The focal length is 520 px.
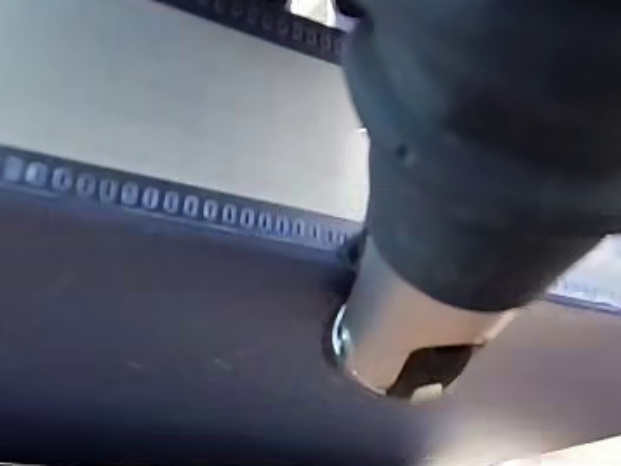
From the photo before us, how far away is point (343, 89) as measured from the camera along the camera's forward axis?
9.9 centimetres

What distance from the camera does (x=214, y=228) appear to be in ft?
0.283

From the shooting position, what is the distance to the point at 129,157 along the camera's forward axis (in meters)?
0.086

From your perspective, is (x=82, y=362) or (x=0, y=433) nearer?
(x=82, y=362)

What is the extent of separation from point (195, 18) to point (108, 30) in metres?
0.015

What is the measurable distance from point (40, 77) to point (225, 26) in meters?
0.032

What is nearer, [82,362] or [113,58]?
[113,58]

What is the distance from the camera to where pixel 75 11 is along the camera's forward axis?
88 mm

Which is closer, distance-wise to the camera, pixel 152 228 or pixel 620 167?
pixel 620 167

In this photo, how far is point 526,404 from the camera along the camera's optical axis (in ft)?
0.556

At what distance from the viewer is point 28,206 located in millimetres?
76

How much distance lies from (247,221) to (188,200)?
10 mm

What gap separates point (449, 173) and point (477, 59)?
0.015m

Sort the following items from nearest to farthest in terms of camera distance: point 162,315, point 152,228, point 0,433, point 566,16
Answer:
point 566,16 < point 152,228 < point 162,315 < point 0,433

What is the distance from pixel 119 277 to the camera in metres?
0.092

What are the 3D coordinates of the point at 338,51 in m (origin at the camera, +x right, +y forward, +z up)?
(0.005, 0.099, 0.034)

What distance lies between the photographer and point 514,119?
55 mm

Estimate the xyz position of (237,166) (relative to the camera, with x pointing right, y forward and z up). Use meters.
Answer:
(-0.013, 0.091, 0.012)

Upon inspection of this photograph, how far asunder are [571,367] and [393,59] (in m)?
0.123

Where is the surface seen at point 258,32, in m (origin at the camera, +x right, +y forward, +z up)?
(-0.010, 0.097, 0.037)

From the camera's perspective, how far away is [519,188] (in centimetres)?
6.0

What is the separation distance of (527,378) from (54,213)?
13.0cm

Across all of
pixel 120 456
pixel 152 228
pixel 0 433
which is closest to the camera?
pixel 152 228
